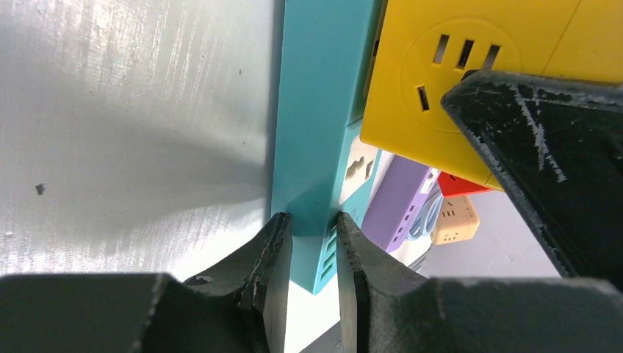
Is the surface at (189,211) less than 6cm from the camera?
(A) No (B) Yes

A

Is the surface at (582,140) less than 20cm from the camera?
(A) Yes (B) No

A

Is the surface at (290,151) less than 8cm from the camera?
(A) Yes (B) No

B

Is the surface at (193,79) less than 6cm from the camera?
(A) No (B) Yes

A

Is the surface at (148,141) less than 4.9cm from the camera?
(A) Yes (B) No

B

